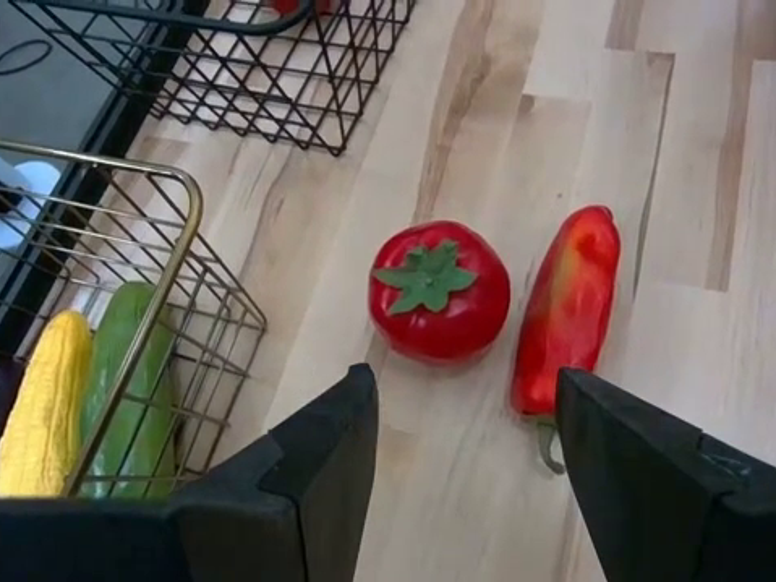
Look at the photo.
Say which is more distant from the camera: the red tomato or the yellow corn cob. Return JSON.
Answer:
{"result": "yellow corn cob"}
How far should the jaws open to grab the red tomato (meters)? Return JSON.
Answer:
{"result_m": 0.064}
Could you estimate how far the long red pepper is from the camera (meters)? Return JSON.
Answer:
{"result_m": 0.245}
